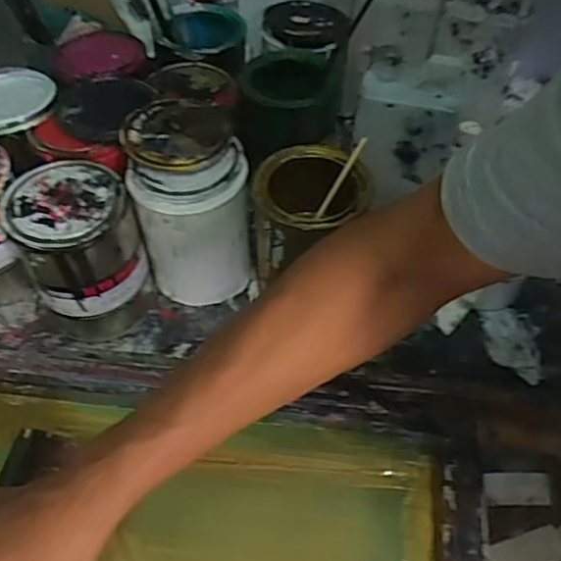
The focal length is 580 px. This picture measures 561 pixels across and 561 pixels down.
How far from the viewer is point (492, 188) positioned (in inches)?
10.58

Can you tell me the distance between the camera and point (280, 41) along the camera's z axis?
0.68 meters

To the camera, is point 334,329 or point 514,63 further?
point 514,63

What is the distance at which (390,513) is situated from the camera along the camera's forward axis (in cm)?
45.2

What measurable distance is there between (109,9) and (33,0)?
9.9 cm

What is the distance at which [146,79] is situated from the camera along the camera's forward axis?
63.1cm

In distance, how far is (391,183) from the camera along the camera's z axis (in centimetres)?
59.3

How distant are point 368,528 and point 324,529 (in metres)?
0.03

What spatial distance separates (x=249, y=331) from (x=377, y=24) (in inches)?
17.47

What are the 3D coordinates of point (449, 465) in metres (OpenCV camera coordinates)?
(0.128, 0.140, 0.440)

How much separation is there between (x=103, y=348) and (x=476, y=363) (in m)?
0.37

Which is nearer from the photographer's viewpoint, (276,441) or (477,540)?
(477,540)

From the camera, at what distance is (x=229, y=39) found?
73.3 cm

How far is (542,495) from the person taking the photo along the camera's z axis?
1.617 feet

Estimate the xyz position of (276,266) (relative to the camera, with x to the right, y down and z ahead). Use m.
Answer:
(-0.004, -0.014, 0.559)

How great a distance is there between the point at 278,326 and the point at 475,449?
0.730 ft

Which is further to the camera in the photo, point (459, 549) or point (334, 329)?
point (459, 549)

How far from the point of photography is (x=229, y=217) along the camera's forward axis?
0.53 metres

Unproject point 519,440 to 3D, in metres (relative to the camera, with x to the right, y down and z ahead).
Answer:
(0.215, 0.145, 0.524)

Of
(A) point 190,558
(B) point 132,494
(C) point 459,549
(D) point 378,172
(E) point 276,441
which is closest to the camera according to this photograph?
(B) point 132,494

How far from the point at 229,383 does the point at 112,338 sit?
0.29 m

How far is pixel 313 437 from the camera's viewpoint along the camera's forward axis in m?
0.49

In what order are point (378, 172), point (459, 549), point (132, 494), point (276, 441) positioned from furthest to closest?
point (378, 172)
point (276, 441)
point (459, 549)
point (132, 494)
